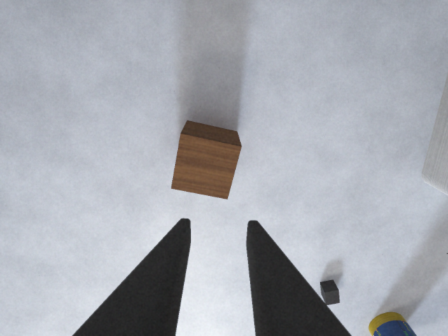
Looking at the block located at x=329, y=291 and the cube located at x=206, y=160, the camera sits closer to the cube.
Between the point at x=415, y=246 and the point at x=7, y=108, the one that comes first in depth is the point at x=7, y=108.
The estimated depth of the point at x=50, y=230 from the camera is 14 inches.
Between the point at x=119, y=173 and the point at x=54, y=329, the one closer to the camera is the point at x=119, y=173.
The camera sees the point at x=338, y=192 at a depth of 14 inches.
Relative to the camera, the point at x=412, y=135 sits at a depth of 13 inches.
